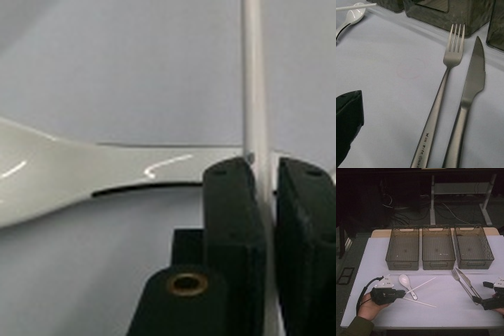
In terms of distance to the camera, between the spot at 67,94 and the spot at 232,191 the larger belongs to the spot at 67,94.
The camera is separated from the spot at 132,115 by 7.5 inches.
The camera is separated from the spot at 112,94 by 7.7 inches.
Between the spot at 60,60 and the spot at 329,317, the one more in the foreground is the spot at 329,317.
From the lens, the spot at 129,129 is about 7.4 inches away.
